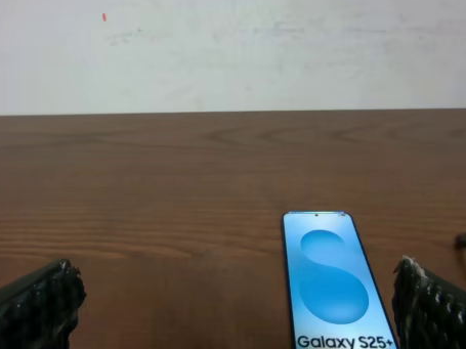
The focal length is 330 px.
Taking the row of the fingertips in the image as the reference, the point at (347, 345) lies below it.
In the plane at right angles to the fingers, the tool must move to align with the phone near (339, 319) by 7.8 centimetres to the right and 15.2 centimetres down.
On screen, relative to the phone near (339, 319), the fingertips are higher.
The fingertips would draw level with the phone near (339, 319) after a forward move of 11.0 centimetres.
